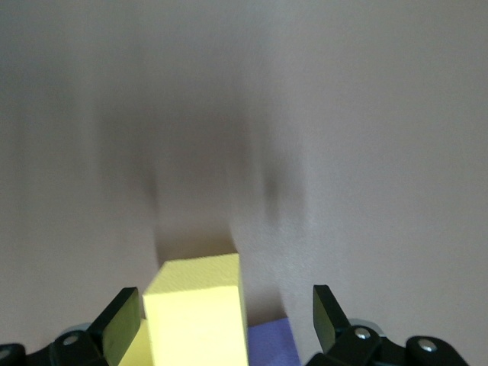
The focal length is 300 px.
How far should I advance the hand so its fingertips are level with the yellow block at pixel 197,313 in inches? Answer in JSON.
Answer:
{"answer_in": 0.7}
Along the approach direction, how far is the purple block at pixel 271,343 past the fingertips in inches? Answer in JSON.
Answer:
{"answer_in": 1.6}
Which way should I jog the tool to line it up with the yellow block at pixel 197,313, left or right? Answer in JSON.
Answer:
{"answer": "left"}
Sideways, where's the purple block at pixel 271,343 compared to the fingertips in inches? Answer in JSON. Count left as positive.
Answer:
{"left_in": -1.1}
